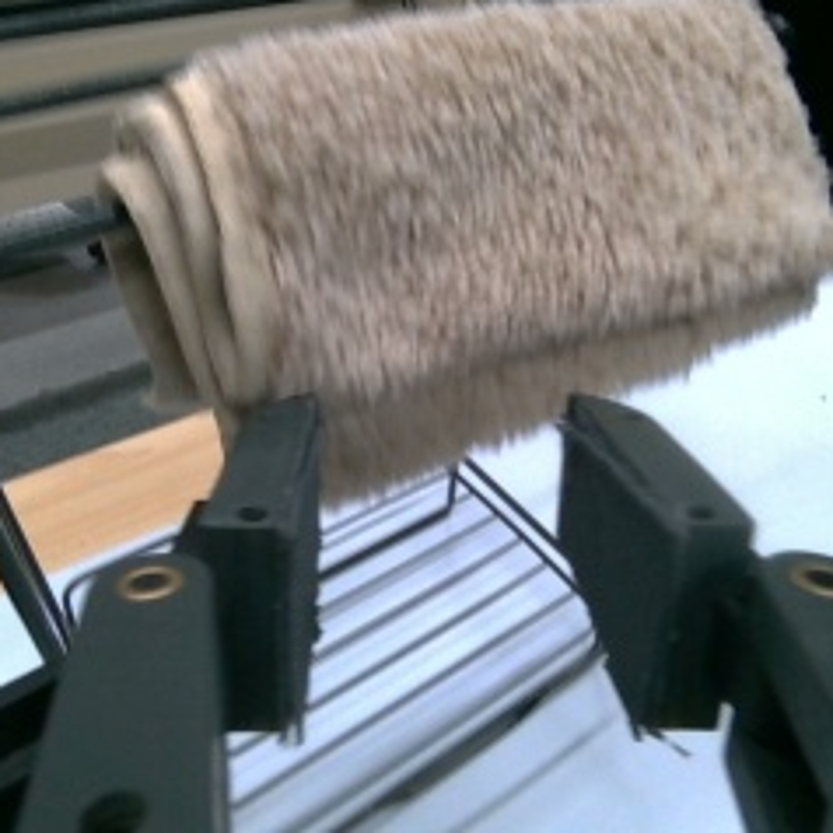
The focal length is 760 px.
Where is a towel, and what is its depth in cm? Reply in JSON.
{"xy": [481, 222], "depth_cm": 11.9}
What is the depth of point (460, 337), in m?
0.120
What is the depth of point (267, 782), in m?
0.300
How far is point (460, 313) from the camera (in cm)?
12.0
